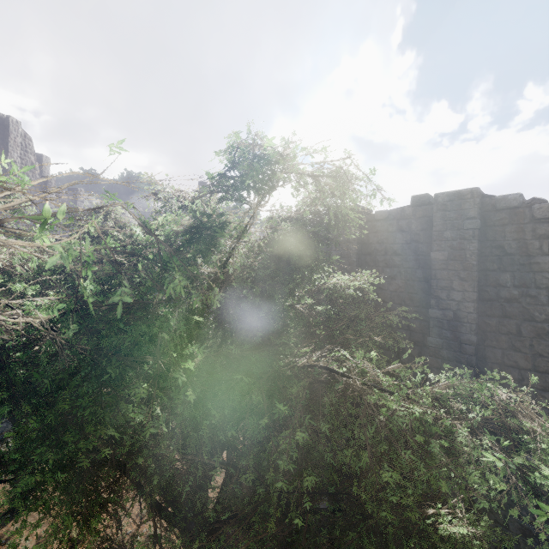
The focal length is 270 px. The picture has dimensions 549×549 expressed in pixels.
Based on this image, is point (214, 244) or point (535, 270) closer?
point (214, 244)

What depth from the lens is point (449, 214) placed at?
9242 millimetres

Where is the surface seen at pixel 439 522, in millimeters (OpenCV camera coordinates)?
(2074, 3119, 3447)

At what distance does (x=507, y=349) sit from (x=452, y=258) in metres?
3.12

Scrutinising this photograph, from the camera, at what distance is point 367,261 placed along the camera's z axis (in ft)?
38.8

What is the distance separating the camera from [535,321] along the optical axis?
25.8ft

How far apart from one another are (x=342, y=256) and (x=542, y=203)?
21.4ft

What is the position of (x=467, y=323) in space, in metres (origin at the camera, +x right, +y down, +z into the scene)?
(6.14, 1.57, 8.72)

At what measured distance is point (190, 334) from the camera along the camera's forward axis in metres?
5.30

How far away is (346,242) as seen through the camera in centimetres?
1218

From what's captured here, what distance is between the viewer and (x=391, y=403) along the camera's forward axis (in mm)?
2926

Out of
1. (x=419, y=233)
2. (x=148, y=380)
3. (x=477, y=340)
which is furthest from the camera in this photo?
(x=419, y=233)

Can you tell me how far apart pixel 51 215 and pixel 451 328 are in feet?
34.6

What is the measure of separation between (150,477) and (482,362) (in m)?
9.67

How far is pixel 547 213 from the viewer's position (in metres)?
7.75

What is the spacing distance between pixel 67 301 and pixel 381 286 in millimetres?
10968

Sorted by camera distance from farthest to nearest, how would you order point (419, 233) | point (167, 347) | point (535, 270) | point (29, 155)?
point (29, 155)
point (419, 233)
point (535, 270)
point (167, 347)

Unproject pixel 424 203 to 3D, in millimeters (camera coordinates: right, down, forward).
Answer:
(5547, -2622, 10172)

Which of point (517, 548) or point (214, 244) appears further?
point (517, 548)

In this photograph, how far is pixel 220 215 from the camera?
346 centimetres

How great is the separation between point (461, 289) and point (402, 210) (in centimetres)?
371

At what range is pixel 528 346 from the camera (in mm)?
7945

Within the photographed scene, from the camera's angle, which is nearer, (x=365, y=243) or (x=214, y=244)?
(x=214, y=244)
